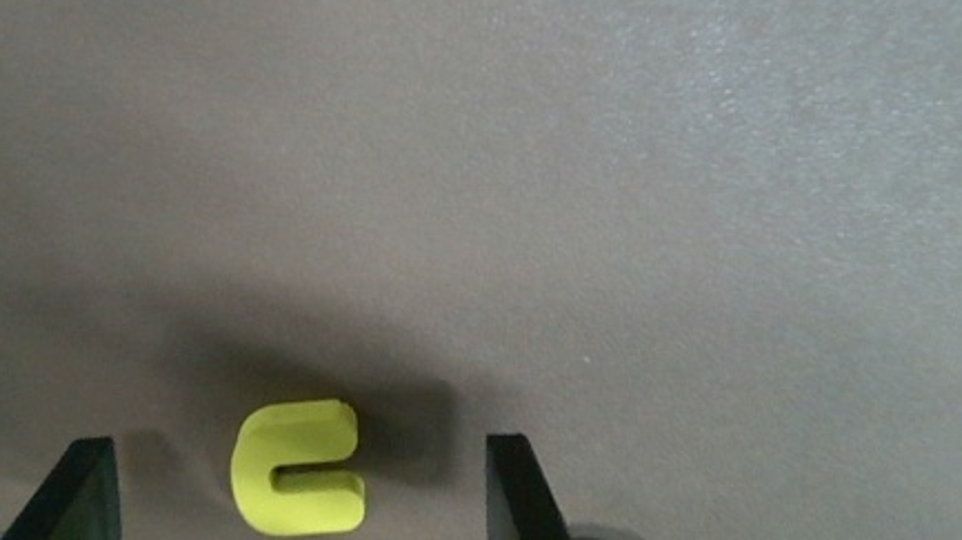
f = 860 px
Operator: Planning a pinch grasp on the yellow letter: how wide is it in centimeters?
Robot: 2.3
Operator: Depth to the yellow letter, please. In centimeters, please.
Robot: 16.5
